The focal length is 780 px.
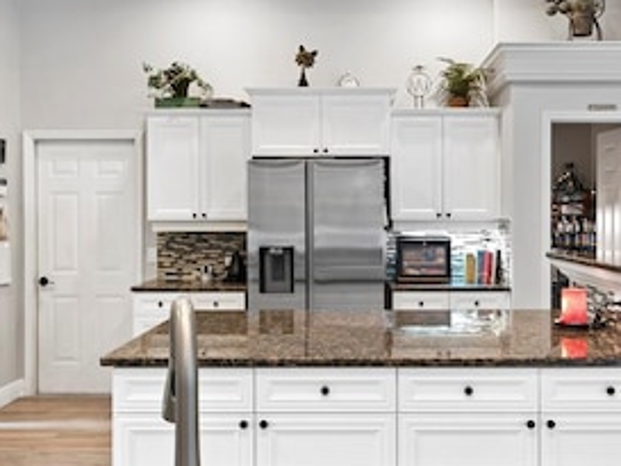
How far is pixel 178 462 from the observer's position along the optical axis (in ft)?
2.94

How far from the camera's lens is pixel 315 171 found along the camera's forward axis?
543 cm

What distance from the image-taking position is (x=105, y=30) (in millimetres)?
6147

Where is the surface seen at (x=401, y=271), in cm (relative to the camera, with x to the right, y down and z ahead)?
(68, 28, 577)

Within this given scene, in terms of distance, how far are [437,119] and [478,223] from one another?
0.82 metres

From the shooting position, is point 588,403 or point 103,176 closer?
point 588,403

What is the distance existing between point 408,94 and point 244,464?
397cm

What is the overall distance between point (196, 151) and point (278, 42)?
1.11 metres

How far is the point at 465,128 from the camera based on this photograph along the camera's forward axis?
5.59 m

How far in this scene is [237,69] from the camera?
611 cm

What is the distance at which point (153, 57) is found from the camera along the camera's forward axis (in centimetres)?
613

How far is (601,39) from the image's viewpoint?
18.3 ft

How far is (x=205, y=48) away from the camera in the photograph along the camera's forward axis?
20.1ft

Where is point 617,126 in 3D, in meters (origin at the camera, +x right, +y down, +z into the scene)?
(2.43, -0.85, 6.06)

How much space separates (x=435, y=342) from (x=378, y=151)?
114 inches

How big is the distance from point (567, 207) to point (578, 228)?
20 centimetres

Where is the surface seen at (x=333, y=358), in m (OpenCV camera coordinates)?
(0.08, 0.41, 2.57)

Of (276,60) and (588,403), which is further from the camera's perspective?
(276,60)

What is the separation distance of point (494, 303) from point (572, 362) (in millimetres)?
2918

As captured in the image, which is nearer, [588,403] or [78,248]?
[588,403]

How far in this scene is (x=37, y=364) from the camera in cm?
620
